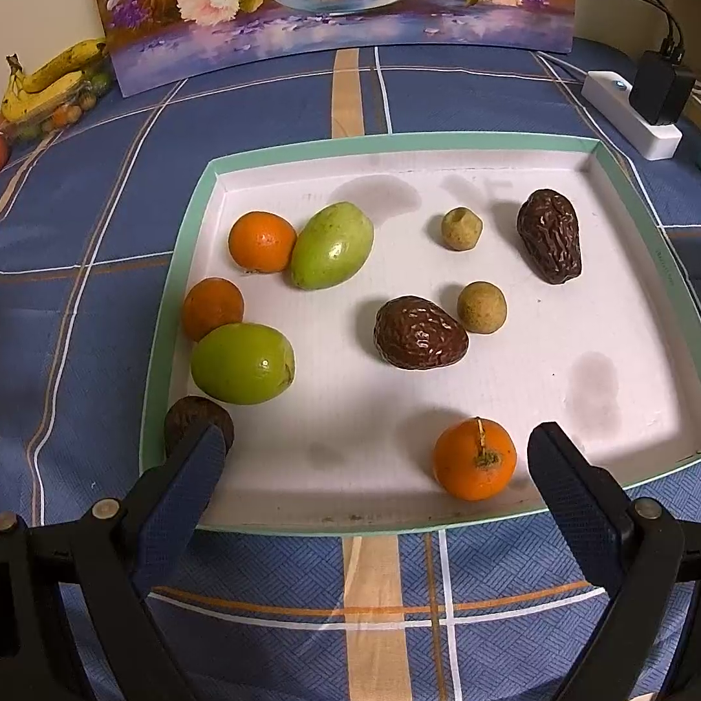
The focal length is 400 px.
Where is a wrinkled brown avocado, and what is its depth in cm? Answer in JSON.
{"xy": [421, 333], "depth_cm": 17.4}
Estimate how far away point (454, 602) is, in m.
0.138
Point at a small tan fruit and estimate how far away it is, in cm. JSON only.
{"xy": [480, 307], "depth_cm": 18.6}
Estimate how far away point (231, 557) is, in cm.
15.1
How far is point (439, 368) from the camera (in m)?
0.193
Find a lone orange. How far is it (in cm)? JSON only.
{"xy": [474, 458], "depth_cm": 14.7}
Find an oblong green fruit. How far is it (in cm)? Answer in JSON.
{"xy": [332, 246], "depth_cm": 19.6}
